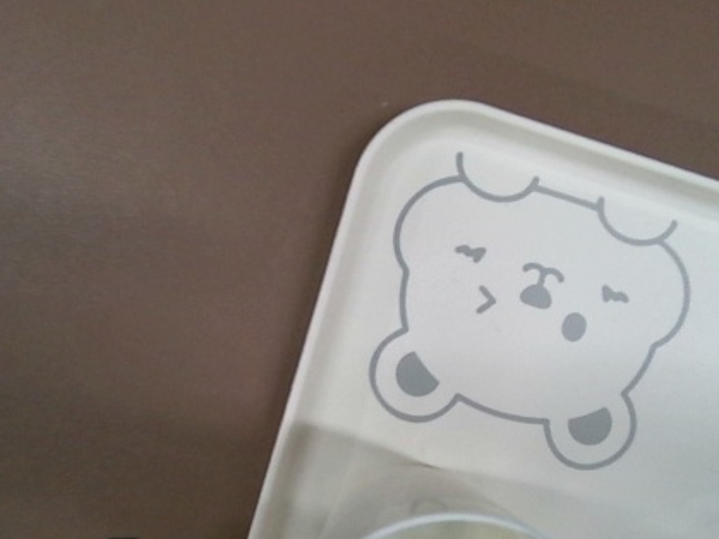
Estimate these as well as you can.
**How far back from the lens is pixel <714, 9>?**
Roughly 232 mm.

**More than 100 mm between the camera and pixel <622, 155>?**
Yep.

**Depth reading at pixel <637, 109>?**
Roughly 230 mm.

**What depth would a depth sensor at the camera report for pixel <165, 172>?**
Roughly 224 mm.

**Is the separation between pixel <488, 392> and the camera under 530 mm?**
Yep.

